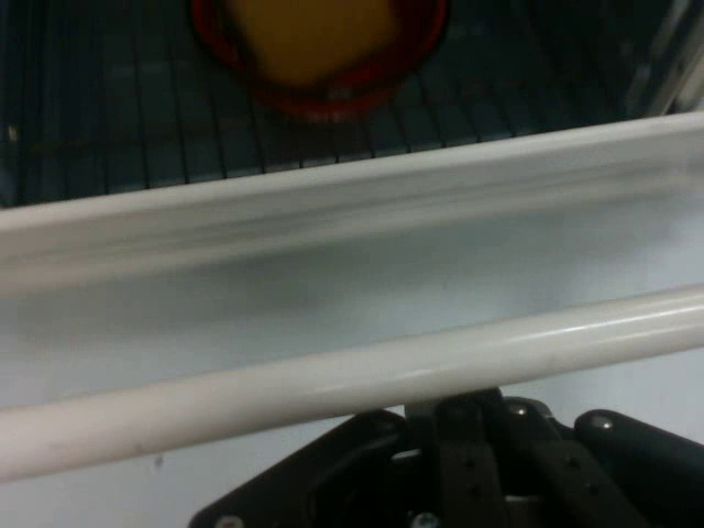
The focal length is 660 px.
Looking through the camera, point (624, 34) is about 409 mm away.
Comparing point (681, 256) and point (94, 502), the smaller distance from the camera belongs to point (94, 502).
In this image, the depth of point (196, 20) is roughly 422 mm.
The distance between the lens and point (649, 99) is 391 mm.
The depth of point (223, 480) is 365 mm.
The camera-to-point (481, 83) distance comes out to 471 mm.
